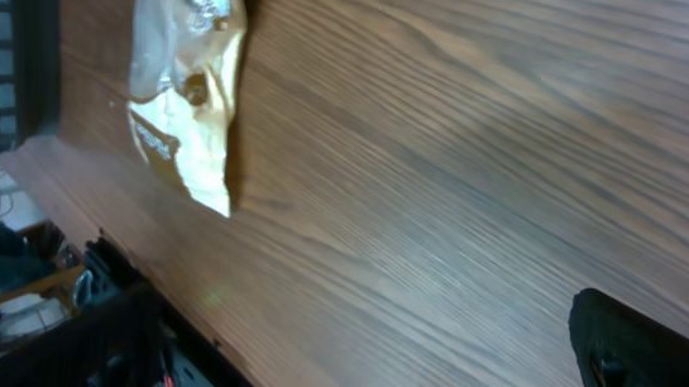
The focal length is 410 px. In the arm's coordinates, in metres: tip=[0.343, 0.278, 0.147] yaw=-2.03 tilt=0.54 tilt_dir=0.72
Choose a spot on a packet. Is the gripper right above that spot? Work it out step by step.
Packet: at (190, 25)
Going straight down, the gripper lands at: (510, 166)
Error right in the image ≈ -0.214 m
Error up in the image ≈ 0.078 m
Image right, in the arm's axes = (cos(yaw), sin(yaw)) = (cos(-2.03), sin(-2.03)) = (-0.443, -0.896)
Image up, in the arm's axes = (-sin(yaw), cos(yaw)) = (0.896, -0.443)
Move = error right × image right + error up × image up = -0.214 × (-0.443, -0.896) + 0.078 × (0.896, -0.443) = (0.165, 0.157) m
New position = tip + move = (0.343, 0.278) + (0.165, 0.157) = (0.508, 0.435) m
Distance to move = √(0.165² + 0.157²) = 0.228 m
Lined up (within 0.02 m)? 0.228 ≥ 0.02, so no
